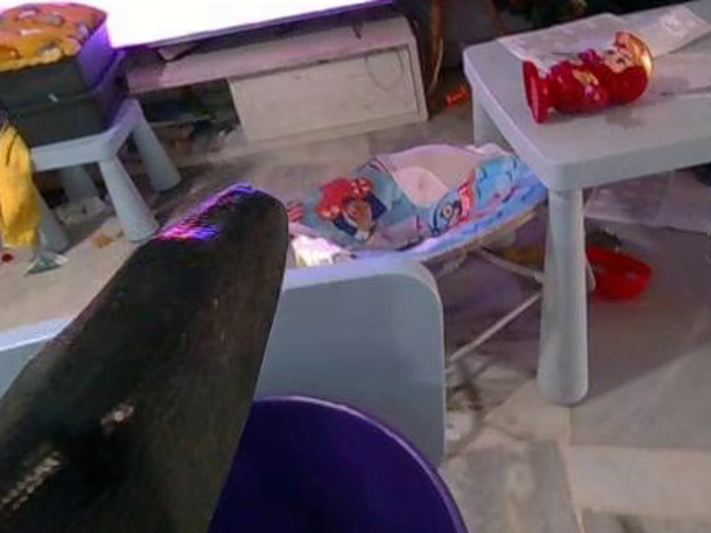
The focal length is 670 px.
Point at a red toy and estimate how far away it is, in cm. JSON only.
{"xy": [606, 79], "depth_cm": 94.7}
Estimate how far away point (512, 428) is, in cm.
106.7
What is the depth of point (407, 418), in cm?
48.2
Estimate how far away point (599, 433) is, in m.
1.035
